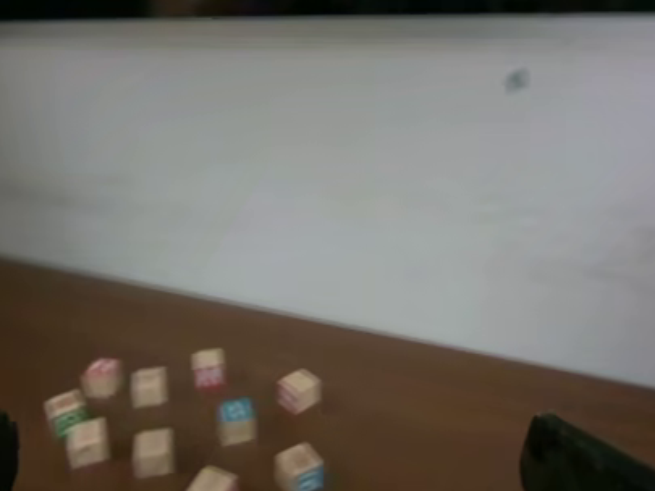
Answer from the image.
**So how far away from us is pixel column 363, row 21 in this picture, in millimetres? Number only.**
590

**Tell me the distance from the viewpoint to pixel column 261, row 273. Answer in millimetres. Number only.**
759

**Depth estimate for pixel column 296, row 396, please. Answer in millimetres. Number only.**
570

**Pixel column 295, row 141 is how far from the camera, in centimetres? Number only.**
66.5

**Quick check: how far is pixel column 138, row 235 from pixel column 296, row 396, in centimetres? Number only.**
39.0

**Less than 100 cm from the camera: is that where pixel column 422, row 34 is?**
yes

